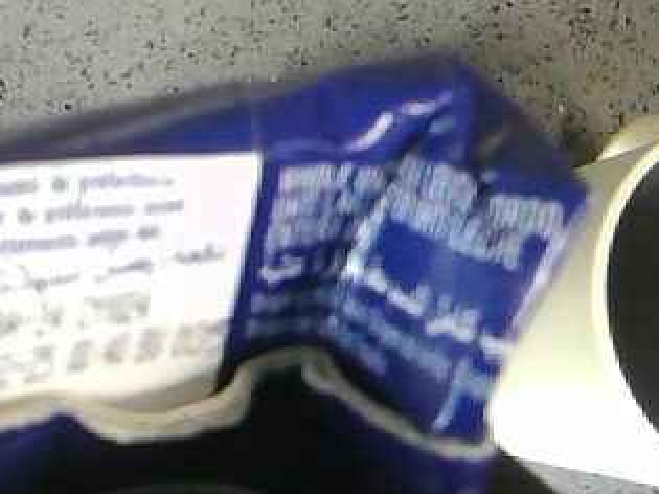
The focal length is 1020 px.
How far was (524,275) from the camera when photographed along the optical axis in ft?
0.238

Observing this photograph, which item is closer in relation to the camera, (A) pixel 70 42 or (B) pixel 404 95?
(B) pixel 404 95

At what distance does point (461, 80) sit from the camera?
0.076 m

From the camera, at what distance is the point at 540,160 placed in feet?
0.237

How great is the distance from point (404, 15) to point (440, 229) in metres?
0.264

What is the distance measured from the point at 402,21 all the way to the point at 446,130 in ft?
0.861

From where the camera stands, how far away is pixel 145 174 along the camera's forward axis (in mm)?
67

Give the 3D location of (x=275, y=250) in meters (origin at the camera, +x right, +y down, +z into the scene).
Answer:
(-0.004, 0.000, 0.076)

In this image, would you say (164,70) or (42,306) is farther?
(164,70)

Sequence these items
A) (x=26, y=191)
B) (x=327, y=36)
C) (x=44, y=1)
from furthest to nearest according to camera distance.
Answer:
(x=327, y=36), (x=44, y=1), (x=26, y=191)

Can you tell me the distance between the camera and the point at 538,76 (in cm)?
34.0

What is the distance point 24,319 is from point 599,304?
0.168m

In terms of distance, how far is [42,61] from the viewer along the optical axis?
0.288 meters

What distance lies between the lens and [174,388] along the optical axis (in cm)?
8.0

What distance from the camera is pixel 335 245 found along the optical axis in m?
0.079

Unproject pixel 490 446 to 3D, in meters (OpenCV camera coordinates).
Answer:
(0.012, 0.015, 0.082)

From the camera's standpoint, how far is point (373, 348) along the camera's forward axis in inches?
3.26

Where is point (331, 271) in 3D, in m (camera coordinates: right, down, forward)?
(0.000, 0.002, 0.081)

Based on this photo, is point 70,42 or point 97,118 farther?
point 70,42

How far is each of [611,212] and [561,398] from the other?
0.146 feet

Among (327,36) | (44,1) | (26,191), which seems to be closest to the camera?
(26,191)

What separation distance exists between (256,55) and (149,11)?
0.035 metres
